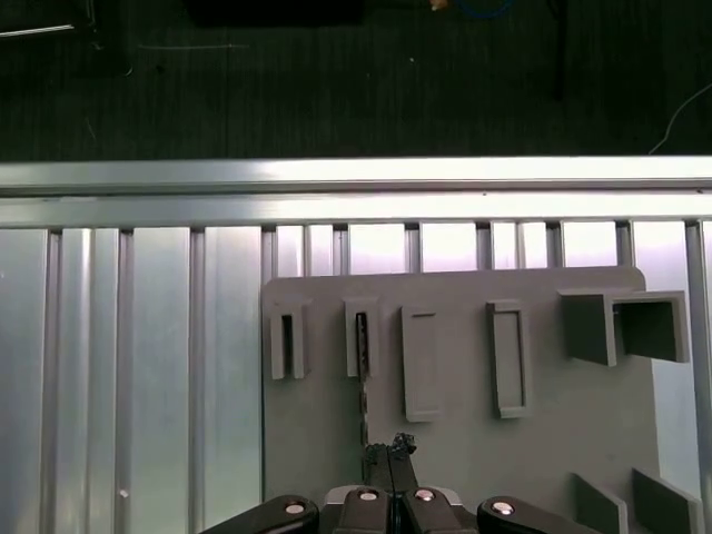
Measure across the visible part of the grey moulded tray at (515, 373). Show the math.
Physical span ≈ 20.8 cm
Edge pixels: (264, 406), (653, 400)
Span in the image = √((653 - 264)² + (406 - 400)²) = 389 px
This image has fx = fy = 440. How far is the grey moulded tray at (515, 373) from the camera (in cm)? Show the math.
Depth = focal length × physical span / span in the image = 440 × 20.8 / 389 = 23.5 cm
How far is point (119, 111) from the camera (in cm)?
109.7
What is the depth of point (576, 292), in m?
0.232
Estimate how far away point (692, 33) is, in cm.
114.7
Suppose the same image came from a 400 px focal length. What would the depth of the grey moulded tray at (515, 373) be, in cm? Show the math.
Depth = focal length × physical span / span in the image = 400 × 20.8 / 389 = 21.4 cm
